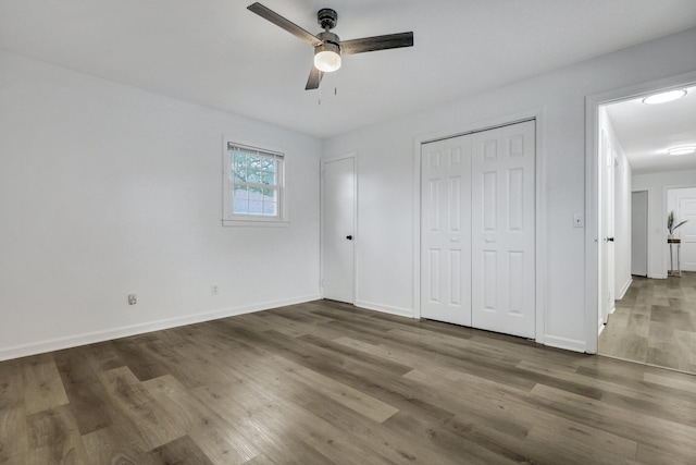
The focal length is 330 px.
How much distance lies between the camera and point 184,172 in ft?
12.3

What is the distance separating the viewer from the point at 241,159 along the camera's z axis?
14.2 feet

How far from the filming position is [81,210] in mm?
3064

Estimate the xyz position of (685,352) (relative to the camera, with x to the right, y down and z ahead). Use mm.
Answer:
(2913, 1032, 2830)

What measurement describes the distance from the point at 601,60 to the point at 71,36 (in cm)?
428

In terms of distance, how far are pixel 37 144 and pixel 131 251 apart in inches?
46.6

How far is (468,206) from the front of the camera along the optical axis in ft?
11.9

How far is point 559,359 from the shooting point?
2689 mm

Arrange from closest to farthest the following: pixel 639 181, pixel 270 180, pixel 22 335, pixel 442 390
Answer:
pixel 442 390 < pixel 22 335 < pixel 270 180 < pixel 639 181

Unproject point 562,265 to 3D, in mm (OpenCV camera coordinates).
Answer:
(1944, 295, 2969)

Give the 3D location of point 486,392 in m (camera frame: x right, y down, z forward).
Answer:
(0.90, 1.04, 2.14)

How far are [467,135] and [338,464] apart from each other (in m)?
3.31

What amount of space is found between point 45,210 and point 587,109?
4.81 metres

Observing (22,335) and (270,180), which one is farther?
(270,180)

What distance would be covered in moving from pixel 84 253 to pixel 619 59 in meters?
4.98

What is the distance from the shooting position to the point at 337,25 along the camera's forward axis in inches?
93.0

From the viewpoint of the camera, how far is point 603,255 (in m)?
3.39

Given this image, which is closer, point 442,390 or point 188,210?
point 442,390

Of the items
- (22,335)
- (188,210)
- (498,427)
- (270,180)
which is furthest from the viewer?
(270,180)

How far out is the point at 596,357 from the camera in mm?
2732

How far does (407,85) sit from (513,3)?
1267mm

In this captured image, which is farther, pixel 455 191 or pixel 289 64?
pixel 455 191

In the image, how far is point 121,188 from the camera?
3.30m
